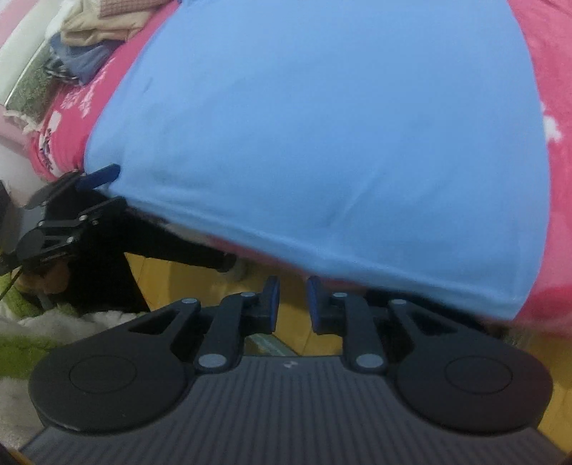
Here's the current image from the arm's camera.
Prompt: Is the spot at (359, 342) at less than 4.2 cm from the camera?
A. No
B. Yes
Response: A. No

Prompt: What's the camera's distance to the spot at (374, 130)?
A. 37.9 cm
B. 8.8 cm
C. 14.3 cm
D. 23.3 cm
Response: C. 14.3 cm

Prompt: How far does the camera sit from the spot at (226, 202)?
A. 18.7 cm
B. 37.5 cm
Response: A. 18.7 cm

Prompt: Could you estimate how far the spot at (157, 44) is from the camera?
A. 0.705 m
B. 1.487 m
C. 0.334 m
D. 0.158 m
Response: C. 0.334 m

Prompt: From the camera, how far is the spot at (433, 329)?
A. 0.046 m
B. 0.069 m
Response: B. 0.069 m

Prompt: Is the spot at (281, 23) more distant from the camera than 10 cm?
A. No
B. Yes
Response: B. Yes

